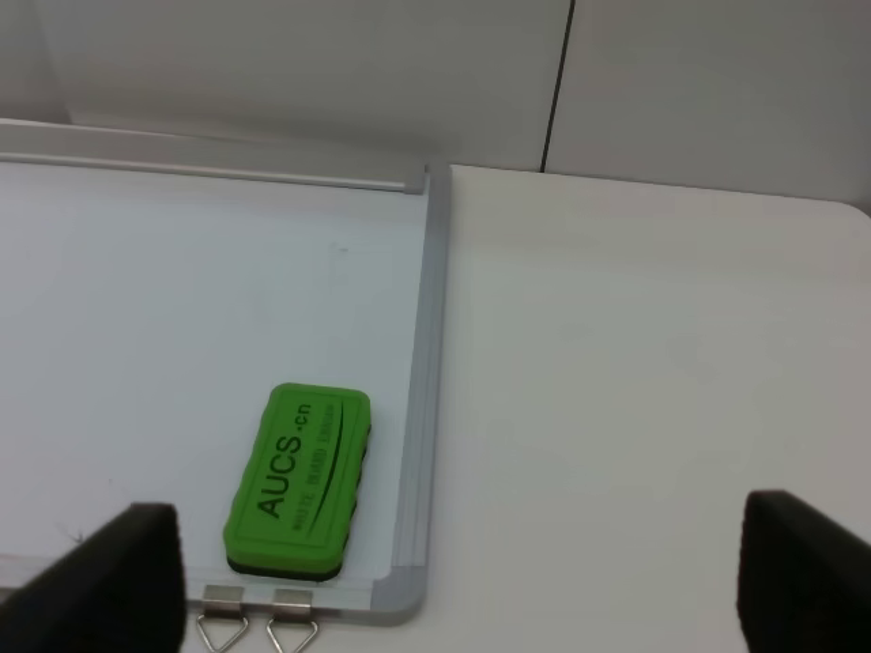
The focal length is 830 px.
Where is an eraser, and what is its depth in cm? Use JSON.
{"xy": [300, 479], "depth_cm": 42.3}
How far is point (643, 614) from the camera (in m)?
0.419
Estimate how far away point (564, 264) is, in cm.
60.6
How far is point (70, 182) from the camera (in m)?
0.624
